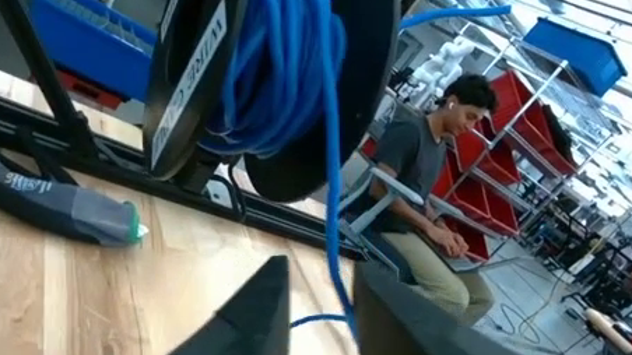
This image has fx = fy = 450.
Compare pixel [488, 150] with pixel [407, 239]: which one is closer to the camera?
pixel [407, 239]

Compare pixel [452, 310] with pixel [480, 224]: which one is closer to the camera?
pixel [452, 310]

Compare pixel [290, 245] with pixel [407, 221]: which one is closer to the camera?
pixel [290, 245]

What distance is pixel [141, 264] from the camera at?
1.4 ft

